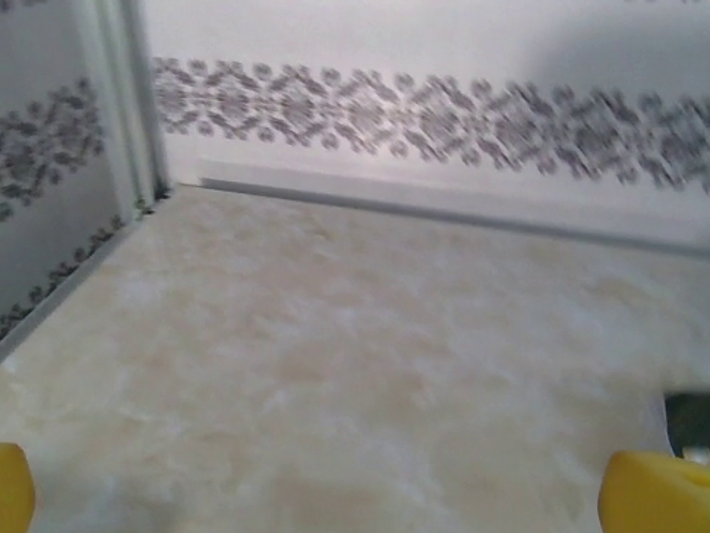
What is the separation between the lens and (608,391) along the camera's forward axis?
337mm

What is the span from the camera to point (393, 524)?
0.868 feet

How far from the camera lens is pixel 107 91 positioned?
481mm

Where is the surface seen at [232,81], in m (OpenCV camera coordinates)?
(-0.107, -0.160, 0.491)

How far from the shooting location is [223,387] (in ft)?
1.077

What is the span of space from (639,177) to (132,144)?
431 millimetres

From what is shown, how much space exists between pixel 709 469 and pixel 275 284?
339 millimetres

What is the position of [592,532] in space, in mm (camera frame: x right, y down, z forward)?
(106, 120, 266)

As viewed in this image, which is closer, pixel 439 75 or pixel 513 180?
pixel 439 75

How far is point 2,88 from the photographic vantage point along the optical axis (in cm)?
38.3

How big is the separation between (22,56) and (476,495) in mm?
414

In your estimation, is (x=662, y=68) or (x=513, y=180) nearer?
(x=662, y=68)

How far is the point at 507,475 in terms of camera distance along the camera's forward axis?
0.289 metres

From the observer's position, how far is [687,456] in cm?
23.8

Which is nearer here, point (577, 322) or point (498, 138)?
point (577, 322)

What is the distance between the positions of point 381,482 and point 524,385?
10.7cm

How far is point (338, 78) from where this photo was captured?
46.9cm

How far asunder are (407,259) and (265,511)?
0.224 meters

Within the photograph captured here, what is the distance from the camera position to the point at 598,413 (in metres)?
0.323

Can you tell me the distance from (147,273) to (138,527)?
204 mm

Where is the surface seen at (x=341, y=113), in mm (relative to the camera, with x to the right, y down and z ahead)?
(-12, -129, 486)

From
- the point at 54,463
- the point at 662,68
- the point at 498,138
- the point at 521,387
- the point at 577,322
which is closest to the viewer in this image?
the point at 54,463

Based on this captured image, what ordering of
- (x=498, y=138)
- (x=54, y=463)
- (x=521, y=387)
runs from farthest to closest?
(x=498, y=138)
(x=521, y=387)
(x=54, y=463)
